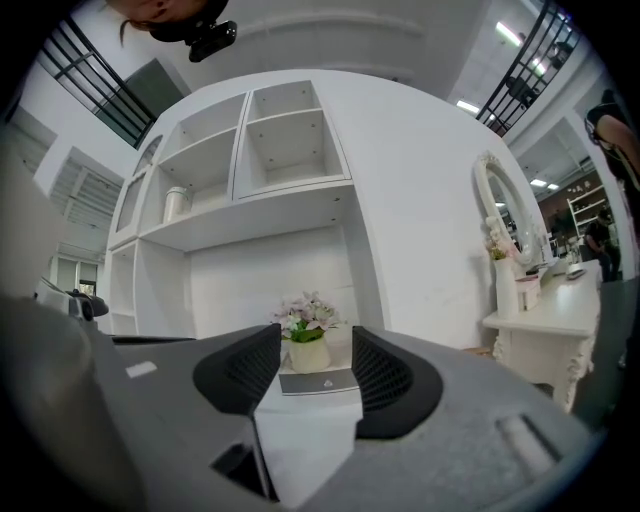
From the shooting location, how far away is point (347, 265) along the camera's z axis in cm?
51.8

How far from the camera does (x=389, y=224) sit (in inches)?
20.67

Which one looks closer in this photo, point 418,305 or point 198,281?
point 418,305

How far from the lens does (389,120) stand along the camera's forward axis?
650 millimetres

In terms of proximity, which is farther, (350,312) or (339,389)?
(350,312)

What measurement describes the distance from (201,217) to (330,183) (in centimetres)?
33.3

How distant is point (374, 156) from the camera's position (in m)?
0.59

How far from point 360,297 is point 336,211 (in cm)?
25.8

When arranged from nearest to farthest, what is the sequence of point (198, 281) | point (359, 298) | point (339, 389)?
point (339, 389), point (359, 298), point (198, 281)

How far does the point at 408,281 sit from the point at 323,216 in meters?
0.37

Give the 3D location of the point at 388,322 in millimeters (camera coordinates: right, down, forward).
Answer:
(132, 129, 248)

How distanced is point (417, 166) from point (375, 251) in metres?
0.61

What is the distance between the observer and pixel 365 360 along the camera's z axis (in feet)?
0.25

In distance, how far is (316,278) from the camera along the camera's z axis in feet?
1.71

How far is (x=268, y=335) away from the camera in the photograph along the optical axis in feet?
0.28

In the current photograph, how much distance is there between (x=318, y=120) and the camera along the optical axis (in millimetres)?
407

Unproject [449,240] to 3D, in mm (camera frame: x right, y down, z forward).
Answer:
(542, -47, 499)

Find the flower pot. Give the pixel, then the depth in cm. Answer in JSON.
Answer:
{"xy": [308, 352], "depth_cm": 31.0}
